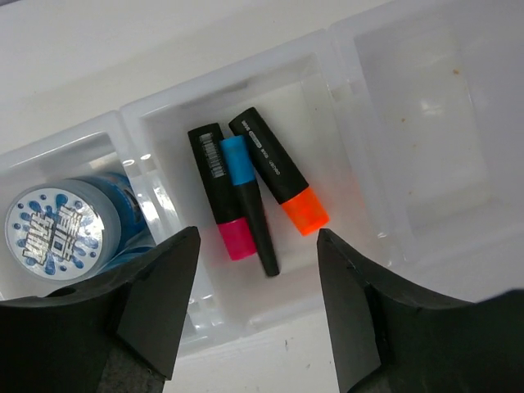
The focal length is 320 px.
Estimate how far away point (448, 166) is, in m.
0.255
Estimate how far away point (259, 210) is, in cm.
24.5
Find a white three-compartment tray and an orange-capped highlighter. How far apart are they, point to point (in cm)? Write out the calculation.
White three-compartment tray: pixel (394, 104), depth ≈ 24.7 cm
Orange-capped highlighter: pixel (277, 169), depth ≈ 24.0 cm
Gap in the image plane ≈ 10.4 cm
Depth gap = 24.7 - 24.0 = 0.7 cm
Total distance = √(gap in the image plane² + depth gap²) = √(10.4² + 0.7²) = 10.4 cm
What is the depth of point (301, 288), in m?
0.255
